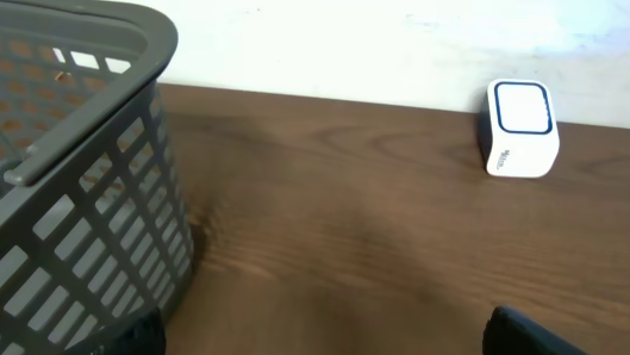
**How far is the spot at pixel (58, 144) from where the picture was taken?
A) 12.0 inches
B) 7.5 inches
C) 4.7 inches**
B) 7.5 inches

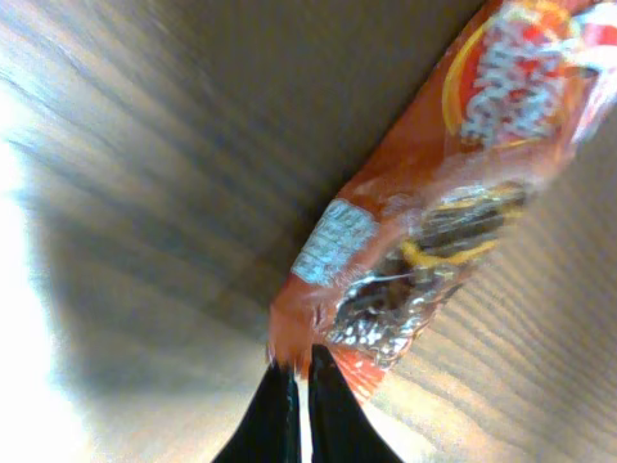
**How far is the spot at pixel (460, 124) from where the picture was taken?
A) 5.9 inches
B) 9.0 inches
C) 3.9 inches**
C) 3.9 inches

